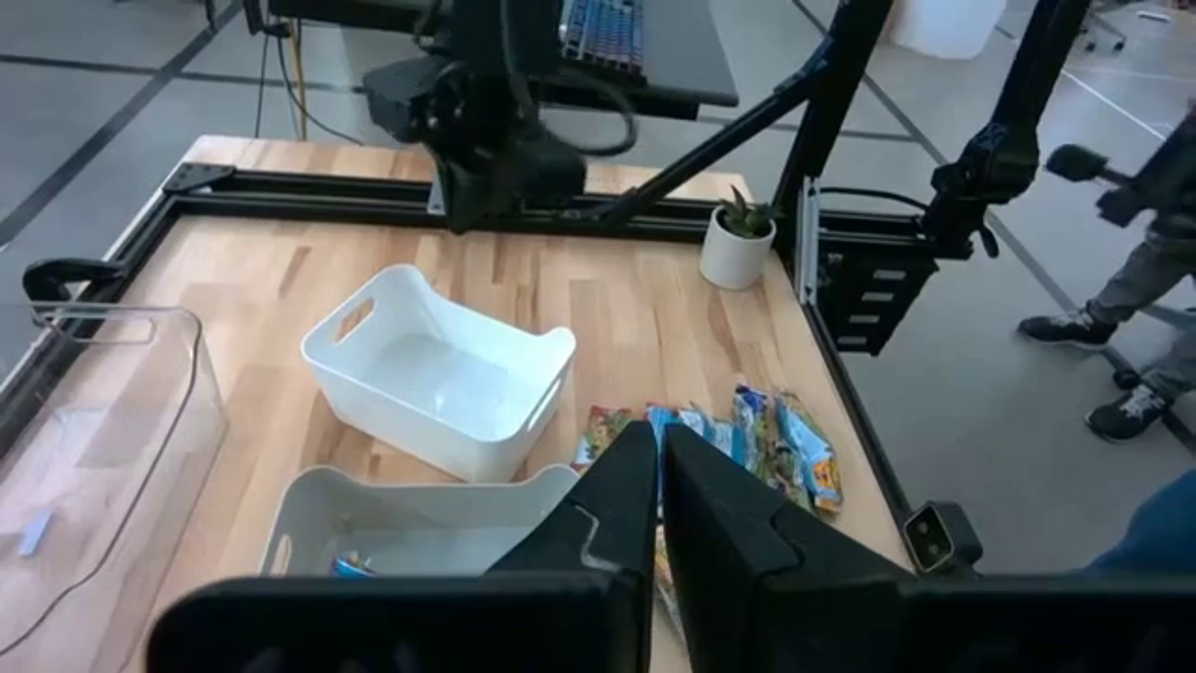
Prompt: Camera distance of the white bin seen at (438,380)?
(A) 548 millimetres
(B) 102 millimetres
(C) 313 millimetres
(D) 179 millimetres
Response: A

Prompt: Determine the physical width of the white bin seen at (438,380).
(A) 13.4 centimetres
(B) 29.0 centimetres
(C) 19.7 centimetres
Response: A

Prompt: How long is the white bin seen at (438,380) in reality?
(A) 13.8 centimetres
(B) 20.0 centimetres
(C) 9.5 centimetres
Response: B

